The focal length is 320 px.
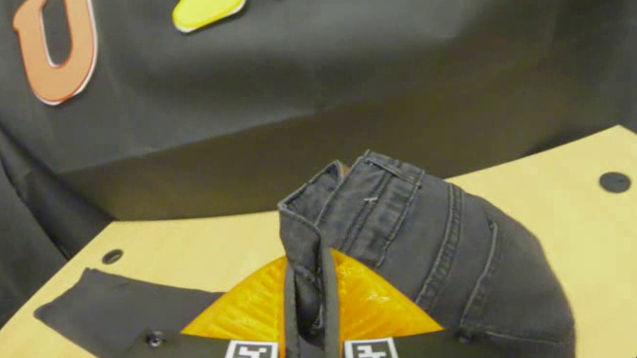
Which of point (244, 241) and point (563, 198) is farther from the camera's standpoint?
point (244, 241)

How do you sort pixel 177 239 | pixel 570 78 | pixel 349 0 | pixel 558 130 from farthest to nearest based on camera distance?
pixel 177 239, pixel 558 130, pixel 570 78, pixel 349 0

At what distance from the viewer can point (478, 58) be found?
13.14 inches

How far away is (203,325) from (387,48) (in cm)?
35.9

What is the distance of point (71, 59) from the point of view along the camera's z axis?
1.247 ft

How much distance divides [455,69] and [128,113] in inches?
19.46

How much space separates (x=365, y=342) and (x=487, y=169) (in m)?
0.485

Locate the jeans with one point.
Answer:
[441,256]

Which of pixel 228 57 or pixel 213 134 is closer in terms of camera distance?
pixel 228 57

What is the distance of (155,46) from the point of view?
1.194 feet

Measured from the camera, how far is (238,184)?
501 millimetres

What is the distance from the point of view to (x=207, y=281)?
0.420 metres

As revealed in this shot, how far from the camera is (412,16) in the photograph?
308 millimetres

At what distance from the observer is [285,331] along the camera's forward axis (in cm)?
8.5

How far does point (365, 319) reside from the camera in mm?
90

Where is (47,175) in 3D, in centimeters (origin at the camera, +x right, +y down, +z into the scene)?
(-65.7, 2.9, 54.4)

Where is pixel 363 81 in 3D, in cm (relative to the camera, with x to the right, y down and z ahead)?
(5.6, -13.6, 36.3)

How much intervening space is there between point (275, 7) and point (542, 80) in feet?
1.317
